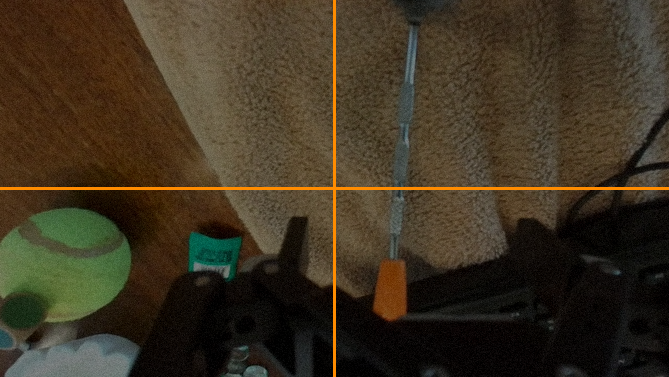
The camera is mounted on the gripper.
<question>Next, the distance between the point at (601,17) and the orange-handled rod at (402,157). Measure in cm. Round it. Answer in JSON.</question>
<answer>{"estimate_cm": 11}</answer>
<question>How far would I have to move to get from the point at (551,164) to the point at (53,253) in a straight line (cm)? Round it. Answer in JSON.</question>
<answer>{"estimate_cm": 26}</answer>
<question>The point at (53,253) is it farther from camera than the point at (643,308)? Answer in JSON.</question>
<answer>{"estimate": true}</answer>
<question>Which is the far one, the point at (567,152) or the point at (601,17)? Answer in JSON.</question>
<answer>{"estimate": "point at (567,152)"}</answer>
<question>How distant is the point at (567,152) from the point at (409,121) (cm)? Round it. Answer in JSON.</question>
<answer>{"estimate_cm": 9}</answer>
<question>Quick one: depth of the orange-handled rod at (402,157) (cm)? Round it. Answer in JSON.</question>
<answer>{"estimate_cm": 20}</answer>
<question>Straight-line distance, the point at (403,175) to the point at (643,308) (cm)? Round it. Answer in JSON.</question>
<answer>{"estimate_cm": 12}</answer>
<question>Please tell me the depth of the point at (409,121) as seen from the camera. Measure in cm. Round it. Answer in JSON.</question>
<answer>{"estimate_cm": 20}</answer>
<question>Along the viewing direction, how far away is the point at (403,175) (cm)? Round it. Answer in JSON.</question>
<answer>{"estimate_cm": 21}</answer>
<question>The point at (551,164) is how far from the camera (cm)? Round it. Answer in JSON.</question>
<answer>{"estimate_cm": 20}</answer>
